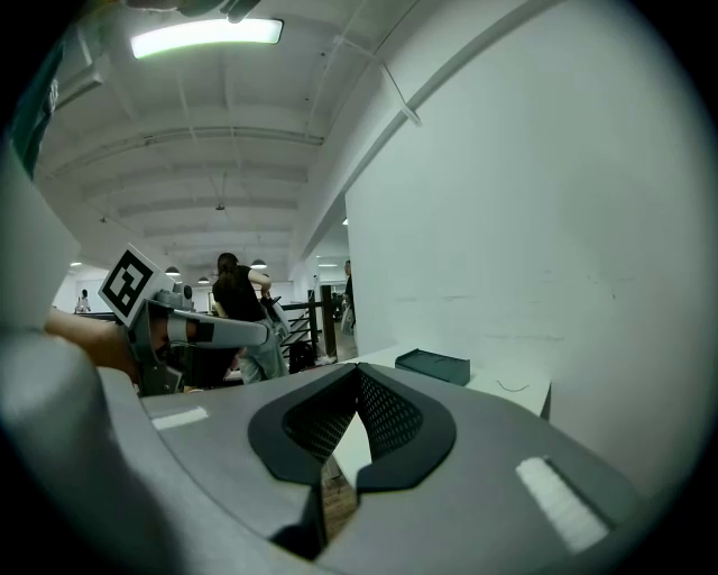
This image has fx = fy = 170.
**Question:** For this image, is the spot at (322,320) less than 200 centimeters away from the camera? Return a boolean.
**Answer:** false

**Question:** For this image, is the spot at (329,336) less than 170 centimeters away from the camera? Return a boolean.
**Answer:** false

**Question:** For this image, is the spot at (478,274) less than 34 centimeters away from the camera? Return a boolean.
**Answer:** false

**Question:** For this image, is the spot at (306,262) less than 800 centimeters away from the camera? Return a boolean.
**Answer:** true

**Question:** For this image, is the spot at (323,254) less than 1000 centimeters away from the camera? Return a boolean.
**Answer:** true

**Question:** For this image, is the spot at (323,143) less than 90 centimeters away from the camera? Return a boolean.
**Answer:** false

